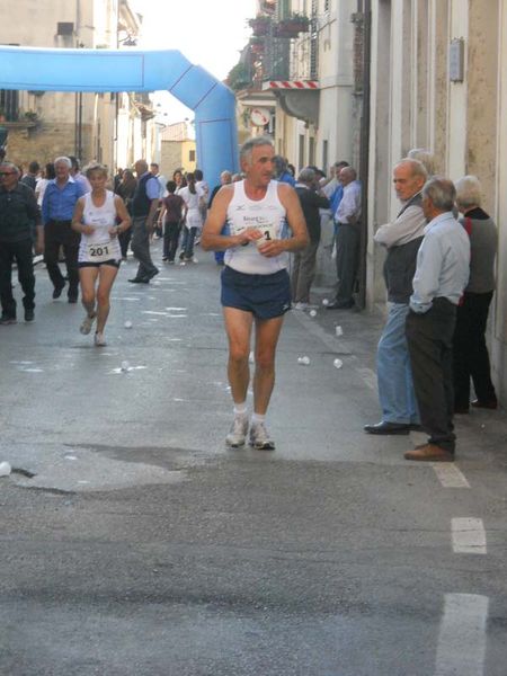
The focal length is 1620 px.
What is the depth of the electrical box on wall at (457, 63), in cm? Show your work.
Edge pixels: (456, 37), (456, 83)
Actual span ≈ 39.8 cm
Apparent span = 83 − 37 = 46 px
Depth = focal length × actual span / apparent span = 1620 × 39.8 / 46 = 1401.7 cm
